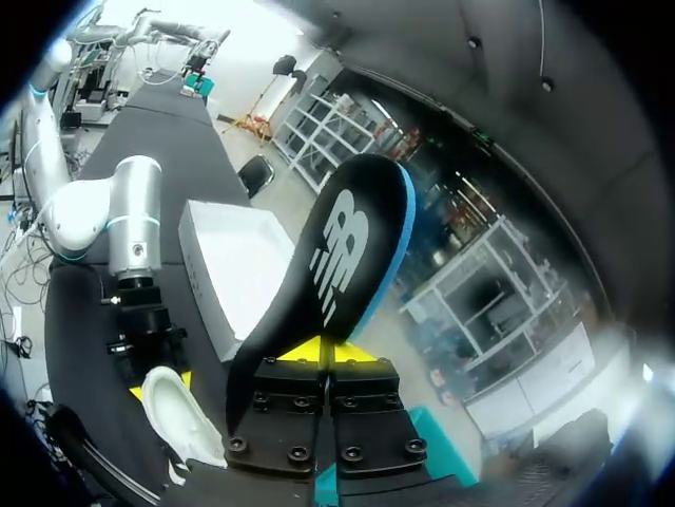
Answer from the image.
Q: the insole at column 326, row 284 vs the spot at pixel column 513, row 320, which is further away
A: spot at pixel column 513, row 320
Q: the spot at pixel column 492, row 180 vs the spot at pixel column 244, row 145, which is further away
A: spot at pixel column 244, row 145
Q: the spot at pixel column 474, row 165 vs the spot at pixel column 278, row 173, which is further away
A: spot at pixel column 278, row 173
